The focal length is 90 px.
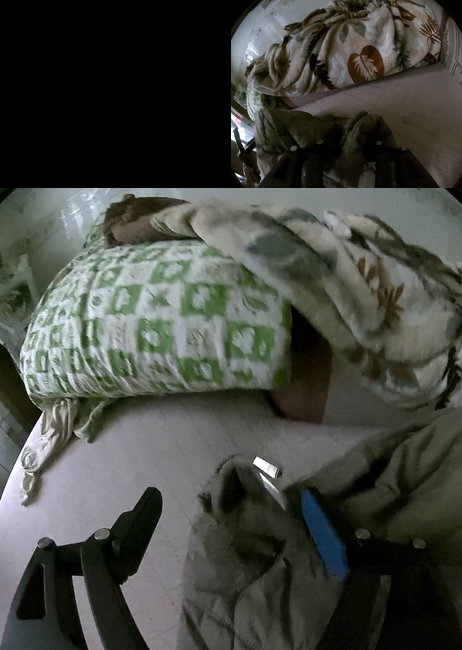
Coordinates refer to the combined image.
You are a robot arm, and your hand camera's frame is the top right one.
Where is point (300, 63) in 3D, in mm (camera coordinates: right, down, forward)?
(-159, -126, 247)

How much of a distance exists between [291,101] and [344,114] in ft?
0.977

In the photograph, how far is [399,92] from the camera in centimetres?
23.9

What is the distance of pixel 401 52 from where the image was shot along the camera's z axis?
186 mm

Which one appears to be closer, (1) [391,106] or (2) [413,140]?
(2) [413,140]

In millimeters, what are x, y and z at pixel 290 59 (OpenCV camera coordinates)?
(-227, -166, 269)

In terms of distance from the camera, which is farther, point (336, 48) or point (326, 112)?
point (326, 112)

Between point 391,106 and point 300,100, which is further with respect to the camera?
point 300,100

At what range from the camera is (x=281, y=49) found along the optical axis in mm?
254

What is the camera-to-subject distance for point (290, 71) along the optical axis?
0.876ft

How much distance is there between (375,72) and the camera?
24.0cm

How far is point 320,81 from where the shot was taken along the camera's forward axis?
29.1 centimetres

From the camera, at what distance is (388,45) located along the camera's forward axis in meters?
0.184

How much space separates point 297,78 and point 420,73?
0.447m

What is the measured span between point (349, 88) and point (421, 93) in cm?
24.9

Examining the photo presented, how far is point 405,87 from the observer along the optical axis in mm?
238

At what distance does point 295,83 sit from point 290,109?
22.5cm
